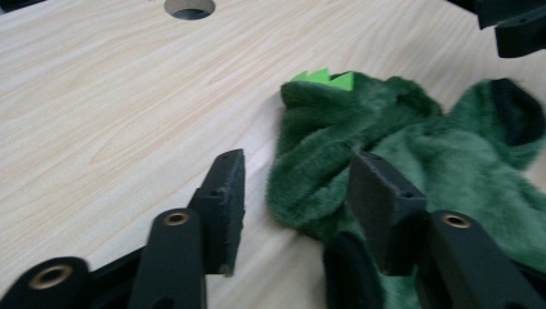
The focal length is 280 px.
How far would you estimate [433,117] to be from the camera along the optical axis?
17.8cm

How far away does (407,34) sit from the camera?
29.6 centimetres

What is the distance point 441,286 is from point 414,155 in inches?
4.38

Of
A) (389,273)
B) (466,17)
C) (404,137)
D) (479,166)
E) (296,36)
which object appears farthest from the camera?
(466,17)

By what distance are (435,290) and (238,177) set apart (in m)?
0.063

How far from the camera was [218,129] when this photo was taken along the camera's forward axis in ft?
0.660

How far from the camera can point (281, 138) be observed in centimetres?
18.7

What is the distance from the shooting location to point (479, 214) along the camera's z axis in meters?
0.137

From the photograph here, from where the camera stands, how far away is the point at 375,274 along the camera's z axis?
117 millimetres

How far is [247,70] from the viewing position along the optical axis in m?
0.238

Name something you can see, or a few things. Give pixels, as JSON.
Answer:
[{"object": "green plush", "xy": [386, 155]}]

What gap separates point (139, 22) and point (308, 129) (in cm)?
19.7

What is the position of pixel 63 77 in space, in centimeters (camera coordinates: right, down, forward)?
(-15.9, -5.8, 21.1)

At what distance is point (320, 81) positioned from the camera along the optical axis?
0.185 m

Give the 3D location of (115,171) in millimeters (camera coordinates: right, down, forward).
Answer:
(-99, 11, 175)

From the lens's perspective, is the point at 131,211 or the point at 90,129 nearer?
the point at 131,211

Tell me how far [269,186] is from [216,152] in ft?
0.165

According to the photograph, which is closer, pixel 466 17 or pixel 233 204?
pixel 233 204
